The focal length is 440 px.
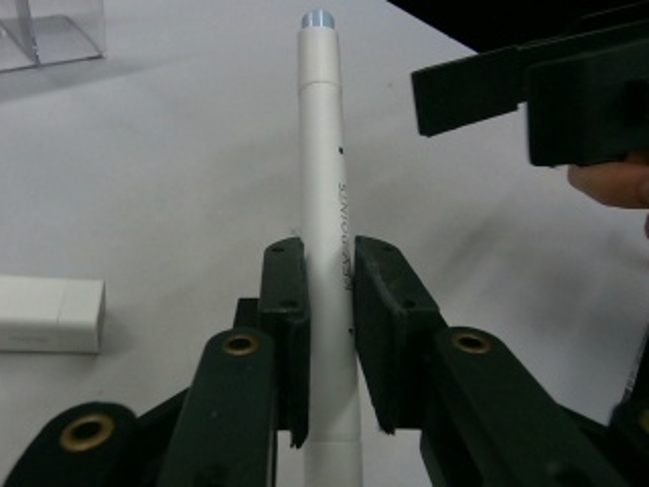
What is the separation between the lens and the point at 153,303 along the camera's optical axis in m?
0.168

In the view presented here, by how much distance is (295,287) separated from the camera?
79 mm

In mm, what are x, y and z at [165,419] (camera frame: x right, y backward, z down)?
(-24, -64, 26)

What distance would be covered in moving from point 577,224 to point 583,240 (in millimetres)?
14

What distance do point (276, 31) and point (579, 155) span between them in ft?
1.033

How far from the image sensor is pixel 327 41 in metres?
0.113

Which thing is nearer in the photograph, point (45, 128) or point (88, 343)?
point (88, 343)

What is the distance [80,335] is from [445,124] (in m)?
0.149

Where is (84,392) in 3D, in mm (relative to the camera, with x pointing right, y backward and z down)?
(-79, -139, 49)

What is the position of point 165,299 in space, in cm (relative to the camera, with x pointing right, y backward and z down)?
(-6.3, -17.0, 2.2)

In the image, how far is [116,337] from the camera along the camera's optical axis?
0.505ft

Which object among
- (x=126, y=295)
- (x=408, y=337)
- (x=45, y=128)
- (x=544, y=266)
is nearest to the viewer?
(x=408, y=337)

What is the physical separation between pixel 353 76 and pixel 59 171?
22.9 centimetres

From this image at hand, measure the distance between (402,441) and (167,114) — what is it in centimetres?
20.7

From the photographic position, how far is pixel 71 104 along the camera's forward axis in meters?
0.230

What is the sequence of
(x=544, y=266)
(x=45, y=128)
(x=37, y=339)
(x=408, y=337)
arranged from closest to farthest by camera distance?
(x=408, y=337) → (x=37, y=339) → (x=45, y=128) → (x=544, y=266)

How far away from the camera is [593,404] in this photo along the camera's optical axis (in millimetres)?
199

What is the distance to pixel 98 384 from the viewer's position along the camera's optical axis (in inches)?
5.58

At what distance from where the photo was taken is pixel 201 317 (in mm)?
170

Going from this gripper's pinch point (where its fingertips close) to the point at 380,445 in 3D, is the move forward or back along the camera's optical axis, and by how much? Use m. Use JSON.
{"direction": "forward", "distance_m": 0.044}

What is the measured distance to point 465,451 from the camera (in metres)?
0.064

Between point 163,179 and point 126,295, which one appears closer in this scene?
point 126,295

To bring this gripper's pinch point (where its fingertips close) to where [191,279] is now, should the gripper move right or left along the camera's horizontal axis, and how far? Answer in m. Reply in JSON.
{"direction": "left", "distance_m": 0.057}

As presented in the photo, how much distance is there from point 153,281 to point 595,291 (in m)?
0.233

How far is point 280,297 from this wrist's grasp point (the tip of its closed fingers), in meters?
0.039

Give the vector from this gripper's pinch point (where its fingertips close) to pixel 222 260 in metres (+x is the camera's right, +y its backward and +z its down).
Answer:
(-0.046, -0.077, 0.000)

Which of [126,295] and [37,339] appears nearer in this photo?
[37,339]
